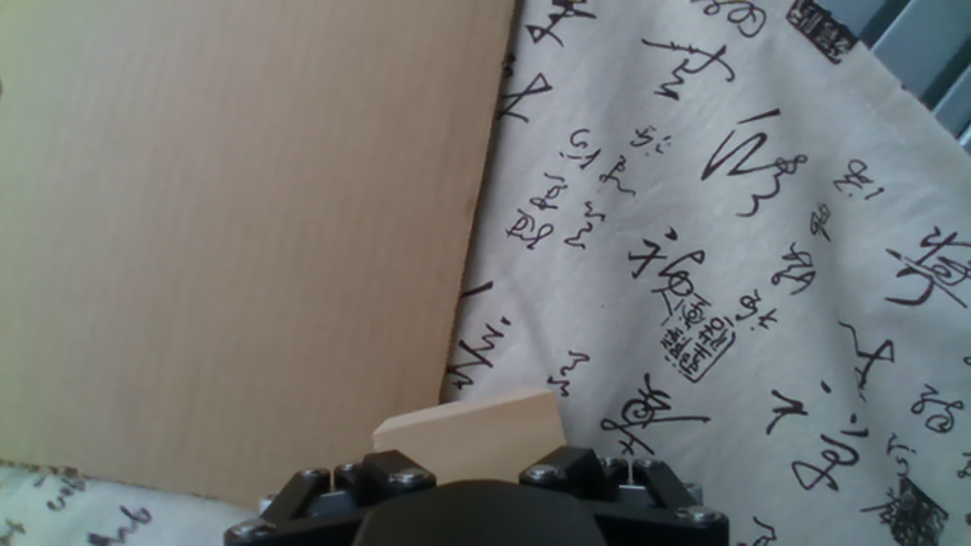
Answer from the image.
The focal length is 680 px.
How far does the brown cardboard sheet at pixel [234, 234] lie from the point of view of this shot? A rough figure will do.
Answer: around 12 in
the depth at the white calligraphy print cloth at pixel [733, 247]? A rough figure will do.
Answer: around 12 in
